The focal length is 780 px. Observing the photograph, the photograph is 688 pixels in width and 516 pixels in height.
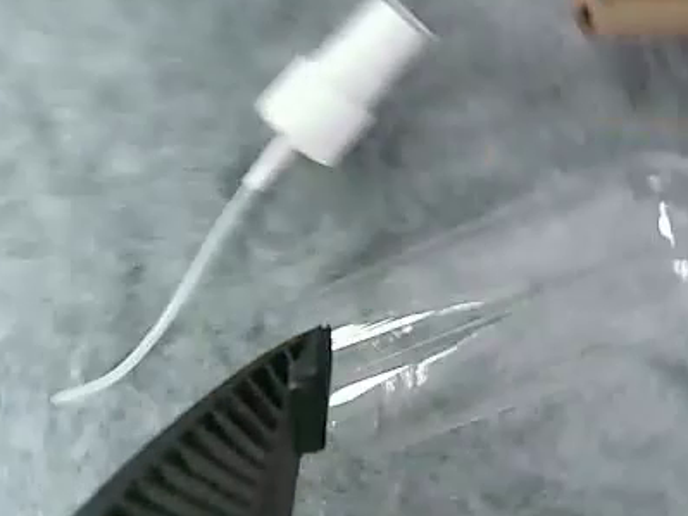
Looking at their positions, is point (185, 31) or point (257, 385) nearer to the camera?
point (257, 385)

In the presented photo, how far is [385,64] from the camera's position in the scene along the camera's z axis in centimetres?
19.8

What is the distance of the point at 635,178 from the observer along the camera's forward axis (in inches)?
7.33

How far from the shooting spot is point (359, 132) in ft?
0.689

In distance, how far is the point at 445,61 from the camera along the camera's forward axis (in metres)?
0.200

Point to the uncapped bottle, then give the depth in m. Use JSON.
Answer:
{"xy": [540, 306], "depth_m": 0.197}

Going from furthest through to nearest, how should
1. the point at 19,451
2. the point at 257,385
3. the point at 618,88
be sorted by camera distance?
the point at 19,451 → the point at 618,88 → the point at 257,385

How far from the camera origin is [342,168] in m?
0.213

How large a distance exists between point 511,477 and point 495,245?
6.2cm

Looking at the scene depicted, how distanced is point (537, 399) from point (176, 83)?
5.27 inches

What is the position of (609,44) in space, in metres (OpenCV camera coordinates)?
(0.065, -0.053, 0.186)

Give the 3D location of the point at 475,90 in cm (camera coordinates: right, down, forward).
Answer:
(3.4, -4.3, 19.8)

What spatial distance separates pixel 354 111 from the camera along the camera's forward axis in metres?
0.202

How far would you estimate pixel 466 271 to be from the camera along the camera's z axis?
0.203m

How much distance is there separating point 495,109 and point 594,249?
0.044 meters

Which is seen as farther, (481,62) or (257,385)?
(481,62)

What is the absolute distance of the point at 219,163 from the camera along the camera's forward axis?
0.739 feet

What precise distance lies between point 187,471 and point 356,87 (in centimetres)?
12.3
